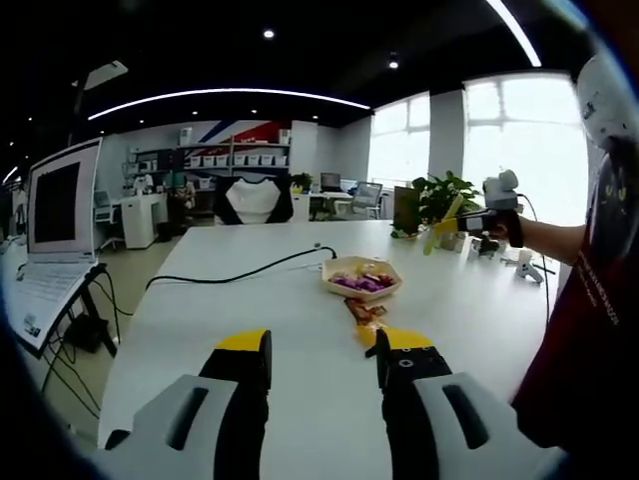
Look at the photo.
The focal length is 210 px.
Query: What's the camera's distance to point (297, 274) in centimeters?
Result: 56.2 centimeters
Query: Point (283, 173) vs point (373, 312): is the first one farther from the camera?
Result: yes
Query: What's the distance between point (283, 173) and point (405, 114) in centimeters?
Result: 304.0 centimeters
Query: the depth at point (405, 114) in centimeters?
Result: 301.7 centimeters
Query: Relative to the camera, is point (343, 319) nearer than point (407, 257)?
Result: yes
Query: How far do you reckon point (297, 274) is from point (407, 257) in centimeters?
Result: 42.6 centimeters
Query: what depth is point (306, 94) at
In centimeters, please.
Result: 305.5 centimeters
